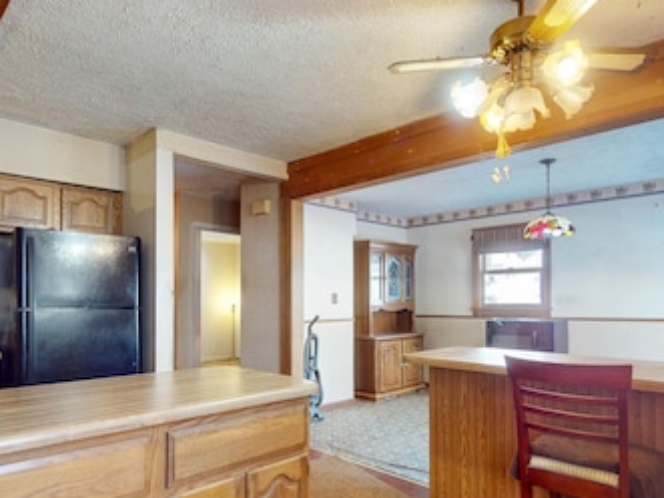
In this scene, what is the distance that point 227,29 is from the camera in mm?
2245

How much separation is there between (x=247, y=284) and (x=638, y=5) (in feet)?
11.5

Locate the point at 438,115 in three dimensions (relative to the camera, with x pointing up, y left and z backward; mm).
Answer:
(867, -700, -3275)

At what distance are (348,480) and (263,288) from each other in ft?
6.43

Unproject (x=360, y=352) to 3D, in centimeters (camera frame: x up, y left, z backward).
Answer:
(-133, -34, -587)

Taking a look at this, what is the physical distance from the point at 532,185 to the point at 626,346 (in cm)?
208

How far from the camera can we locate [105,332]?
312 centimetres

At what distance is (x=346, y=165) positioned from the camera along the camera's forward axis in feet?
12.7

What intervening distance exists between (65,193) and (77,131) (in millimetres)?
457

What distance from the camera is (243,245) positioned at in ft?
15.3

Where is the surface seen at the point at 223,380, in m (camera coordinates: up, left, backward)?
(-0.54, 0.45, -1.88)

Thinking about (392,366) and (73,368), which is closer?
(73,368)

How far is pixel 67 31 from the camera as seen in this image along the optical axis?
2.23 metres

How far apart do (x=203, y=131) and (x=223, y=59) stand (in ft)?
3.42

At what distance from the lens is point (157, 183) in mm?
3390

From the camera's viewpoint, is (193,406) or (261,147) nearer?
(193,406)

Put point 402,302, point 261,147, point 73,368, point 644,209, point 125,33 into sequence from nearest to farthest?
point 125,33 < point 73,368 < point 261,147 < point 644,209 < point 402,302

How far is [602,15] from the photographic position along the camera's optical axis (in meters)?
2.25

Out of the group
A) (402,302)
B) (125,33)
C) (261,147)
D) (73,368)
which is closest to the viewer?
(125,33)

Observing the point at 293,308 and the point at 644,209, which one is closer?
the point at 293,308

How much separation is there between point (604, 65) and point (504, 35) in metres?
0.42

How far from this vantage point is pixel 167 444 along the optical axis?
4.49ft

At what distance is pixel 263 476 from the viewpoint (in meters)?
1.58
